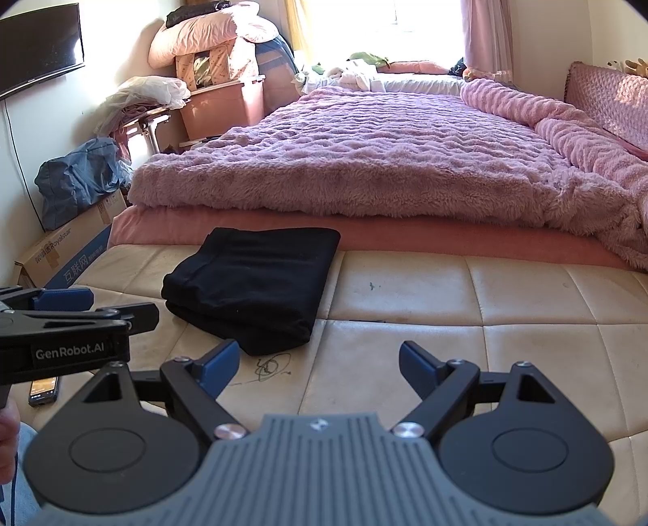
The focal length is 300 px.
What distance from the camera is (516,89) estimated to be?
1521 millimetres

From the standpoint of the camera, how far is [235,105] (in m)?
1.707

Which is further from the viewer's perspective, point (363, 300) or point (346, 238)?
point (346, 238)

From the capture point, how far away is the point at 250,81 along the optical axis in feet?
5.510

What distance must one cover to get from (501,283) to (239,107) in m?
1.883

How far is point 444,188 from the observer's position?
1.587 feet

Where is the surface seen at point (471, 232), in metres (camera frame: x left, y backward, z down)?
(-0.267, -0.483, -0.068)

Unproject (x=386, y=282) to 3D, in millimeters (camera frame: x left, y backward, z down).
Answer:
(-95, -423, 15)

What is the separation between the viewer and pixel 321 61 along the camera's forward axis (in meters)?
2.077

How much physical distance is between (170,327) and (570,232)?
733 mm

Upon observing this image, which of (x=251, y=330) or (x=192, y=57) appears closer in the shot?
(x=251, y=330)

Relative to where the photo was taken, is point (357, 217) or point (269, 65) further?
point (269, 65)

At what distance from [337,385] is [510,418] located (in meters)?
0.268

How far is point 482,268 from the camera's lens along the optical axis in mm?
420

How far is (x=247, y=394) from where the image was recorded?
30.5 cm

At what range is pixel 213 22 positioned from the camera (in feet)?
4.110

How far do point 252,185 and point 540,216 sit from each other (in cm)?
55.8

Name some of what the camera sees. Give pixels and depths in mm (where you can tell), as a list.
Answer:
- pants [253, 287]: 394 mm
- wall-mounted TV [39, 45]
- phone [43, 391]
